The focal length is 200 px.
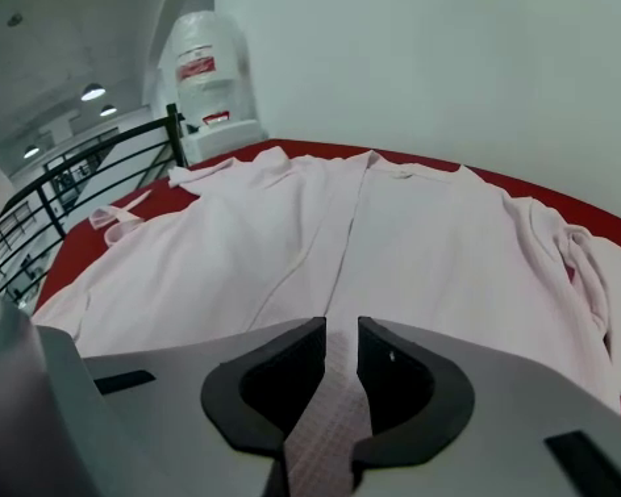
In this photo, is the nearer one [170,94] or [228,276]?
[228,276]

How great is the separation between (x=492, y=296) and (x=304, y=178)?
0.297m

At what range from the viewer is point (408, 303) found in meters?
0.124

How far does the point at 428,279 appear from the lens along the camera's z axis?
0.443 feet

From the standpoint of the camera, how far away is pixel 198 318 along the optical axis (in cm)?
14.6

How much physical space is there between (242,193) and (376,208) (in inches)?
7.90

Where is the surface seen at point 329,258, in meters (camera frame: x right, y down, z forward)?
(0.016, 0.009, 0.171)

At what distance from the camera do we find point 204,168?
48.6cm

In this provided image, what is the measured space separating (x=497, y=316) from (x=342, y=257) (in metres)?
0.125

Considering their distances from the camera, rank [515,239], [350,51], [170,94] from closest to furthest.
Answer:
1. [515,239]
2. [350,51]
3. [170,94]

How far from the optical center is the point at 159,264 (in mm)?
202

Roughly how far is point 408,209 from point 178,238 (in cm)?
29.3

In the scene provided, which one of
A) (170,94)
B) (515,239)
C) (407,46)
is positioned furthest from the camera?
(170,94)

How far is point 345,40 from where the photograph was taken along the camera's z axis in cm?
33.7

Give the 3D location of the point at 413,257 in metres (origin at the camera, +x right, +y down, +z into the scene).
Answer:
(0.087, 0.009, 0.156)

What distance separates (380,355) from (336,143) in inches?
23.37

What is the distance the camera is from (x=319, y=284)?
0.149 meters

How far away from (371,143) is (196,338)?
1.765 ft

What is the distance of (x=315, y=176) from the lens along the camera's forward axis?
31.8 cm

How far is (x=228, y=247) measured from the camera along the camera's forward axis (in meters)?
0.202

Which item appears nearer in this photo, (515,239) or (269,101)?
(515,239)

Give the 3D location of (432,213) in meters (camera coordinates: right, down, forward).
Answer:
(0.144, -0.039, 0.208)
